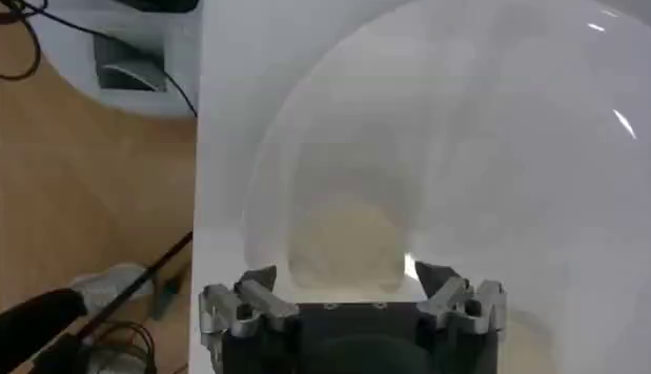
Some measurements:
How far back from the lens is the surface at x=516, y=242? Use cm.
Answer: Seen from the camera, the surface at x=516, y=242 lies at a depth of 23.1 cm.
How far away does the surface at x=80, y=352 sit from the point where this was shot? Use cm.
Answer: Measured from the camera, the surface at x=80, y=352 is 70.4 cm away.
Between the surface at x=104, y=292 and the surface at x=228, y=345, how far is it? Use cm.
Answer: In the real scene, the surface at x=228, y=345 and the surface at x=104, y=292 are separated by 115.6 cm, point to point.
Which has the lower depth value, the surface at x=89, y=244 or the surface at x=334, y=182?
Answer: When the surface at x=89, y=244 and the surface at x=334, y=182 are compared by distance to the camera, the closer is the surface at x=334, y=182.
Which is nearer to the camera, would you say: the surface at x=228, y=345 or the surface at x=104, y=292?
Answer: Checking the surface at x=228, y=345 against the surface at x=104, y=292, the one with less depth is the surface at x=228, y=345.
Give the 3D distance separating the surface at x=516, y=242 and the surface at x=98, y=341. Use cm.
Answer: The real-world distance between the surface at x=516, y=242 and the surface at x=98, y=341 is approximately 121.9 cm.
